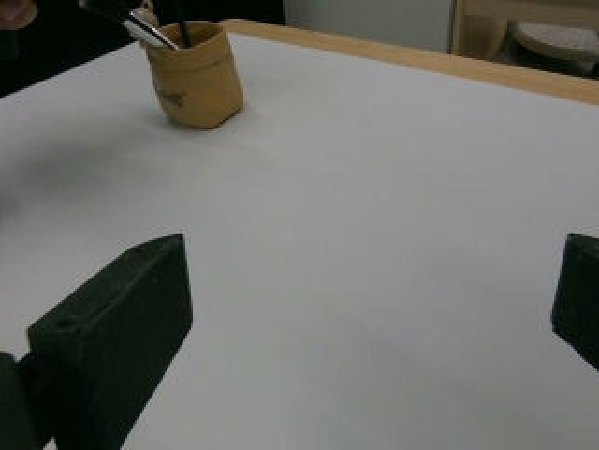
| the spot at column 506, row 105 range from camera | 0.36 meters |
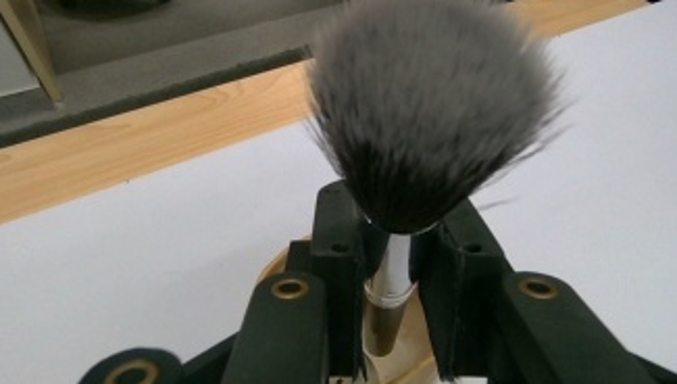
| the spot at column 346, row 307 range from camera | 0.08 meters |
